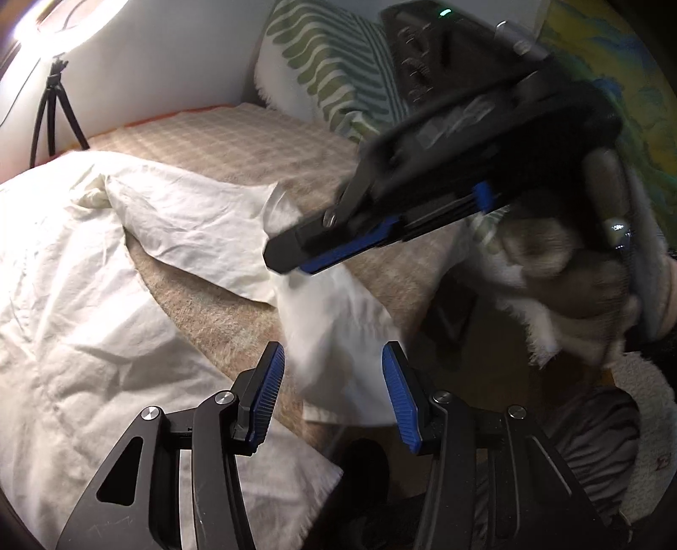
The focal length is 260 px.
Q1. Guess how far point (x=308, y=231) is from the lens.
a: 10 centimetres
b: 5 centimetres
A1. a

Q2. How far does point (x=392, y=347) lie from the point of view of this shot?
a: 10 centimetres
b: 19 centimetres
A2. a

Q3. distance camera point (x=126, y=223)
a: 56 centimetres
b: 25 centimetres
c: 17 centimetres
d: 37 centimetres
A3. c

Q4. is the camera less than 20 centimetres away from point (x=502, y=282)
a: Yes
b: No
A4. b

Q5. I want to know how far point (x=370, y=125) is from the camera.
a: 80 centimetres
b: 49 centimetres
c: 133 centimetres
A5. b

